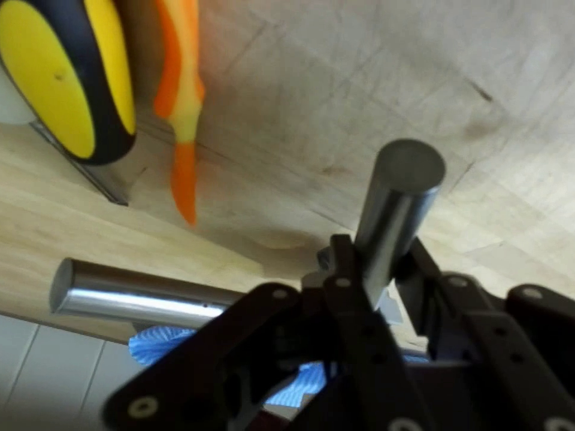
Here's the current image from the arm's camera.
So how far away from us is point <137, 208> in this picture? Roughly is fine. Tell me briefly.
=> From the viewpoint of this photo, point <137, 208> is 22 cm away.
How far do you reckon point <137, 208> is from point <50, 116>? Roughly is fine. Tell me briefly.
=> As the crow flies, point <137, 208> to point <50, 116> is 11 cm.
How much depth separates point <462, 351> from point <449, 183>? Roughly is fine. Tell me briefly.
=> The range offset of point <449, 183> beyond point <462, 351> is 7 cm.
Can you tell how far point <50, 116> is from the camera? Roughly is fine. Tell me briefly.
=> Point <50, 116> has a depth from the camera of 12 cm.
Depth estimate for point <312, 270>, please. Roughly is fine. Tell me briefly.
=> The z-distance from the camera to point <312, 270> is 26 cm.
